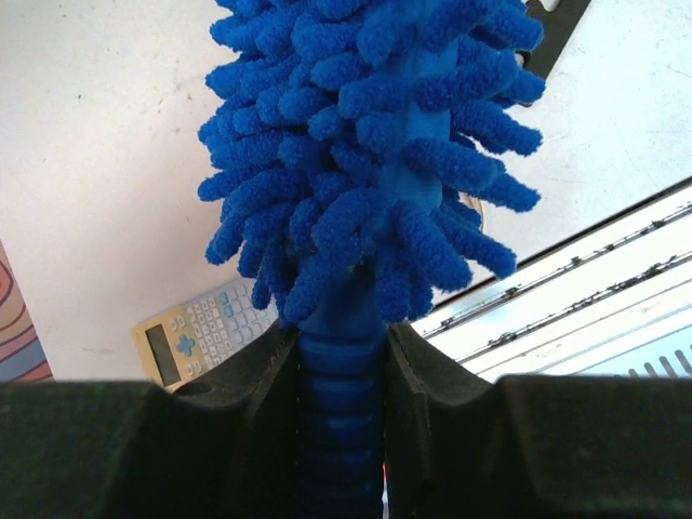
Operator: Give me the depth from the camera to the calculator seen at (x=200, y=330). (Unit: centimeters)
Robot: Approx. 40.3 cm
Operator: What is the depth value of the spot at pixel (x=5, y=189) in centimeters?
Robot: Approx. 50.2 cm
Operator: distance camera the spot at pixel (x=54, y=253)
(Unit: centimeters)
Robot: Approx. 47.9 cm
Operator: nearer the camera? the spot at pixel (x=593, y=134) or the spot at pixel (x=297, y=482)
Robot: The spot at pixel (x=297, y=482)
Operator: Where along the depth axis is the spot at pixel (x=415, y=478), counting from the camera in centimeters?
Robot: Approx. 7.0 cm
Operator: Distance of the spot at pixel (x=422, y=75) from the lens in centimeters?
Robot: Approx. 9.4 cm
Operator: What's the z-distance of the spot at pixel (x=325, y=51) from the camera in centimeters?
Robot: Approx. 9.5 cm
